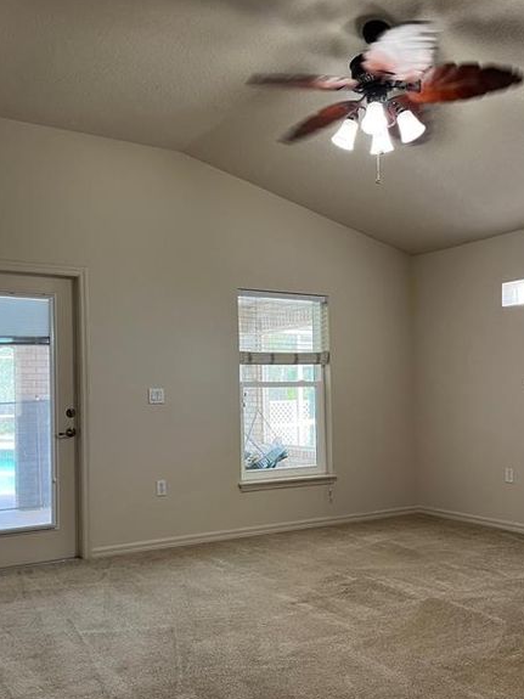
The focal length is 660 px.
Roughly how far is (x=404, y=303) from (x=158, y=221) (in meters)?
2.51

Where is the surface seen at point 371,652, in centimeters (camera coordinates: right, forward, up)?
(47, 278, -130)

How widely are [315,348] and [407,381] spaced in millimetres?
1050

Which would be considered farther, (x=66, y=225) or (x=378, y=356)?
(x=378, y=356)

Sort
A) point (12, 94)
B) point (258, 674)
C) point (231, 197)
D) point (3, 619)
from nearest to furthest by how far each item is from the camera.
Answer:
1. point (258, 674)
2. point (3, 619)
3. point (12, 94)
4. point (231, 197)

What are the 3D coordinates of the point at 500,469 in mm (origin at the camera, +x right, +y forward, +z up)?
(1941, 5381, -984)

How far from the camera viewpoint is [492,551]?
4.57 meters

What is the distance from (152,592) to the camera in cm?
367

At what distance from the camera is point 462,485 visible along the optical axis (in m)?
5.72

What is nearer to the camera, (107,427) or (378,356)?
(107,427)

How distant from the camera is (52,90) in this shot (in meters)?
4.00

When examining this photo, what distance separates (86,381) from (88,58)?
6.67 feet

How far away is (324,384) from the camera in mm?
5736

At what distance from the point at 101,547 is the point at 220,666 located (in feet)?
6.85

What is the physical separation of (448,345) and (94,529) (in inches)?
134

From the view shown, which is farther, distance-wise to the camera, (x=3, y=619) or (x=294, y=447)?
(x=294, y=447)

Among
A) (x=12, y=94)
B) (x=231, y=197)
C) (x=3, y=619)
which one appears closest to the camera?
(x=3, y=619)

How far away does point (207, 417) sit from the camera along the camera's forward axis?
16.6ft

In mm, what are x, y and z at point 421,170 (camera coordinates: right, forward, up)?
(1096, 4649, 1228)

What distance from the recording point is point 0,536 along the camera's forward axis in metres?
4.23

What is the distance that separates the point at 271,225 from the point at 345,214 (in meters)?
0.65

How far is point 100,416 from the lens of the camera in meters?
4.59

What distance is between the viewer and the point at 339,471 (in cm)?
568
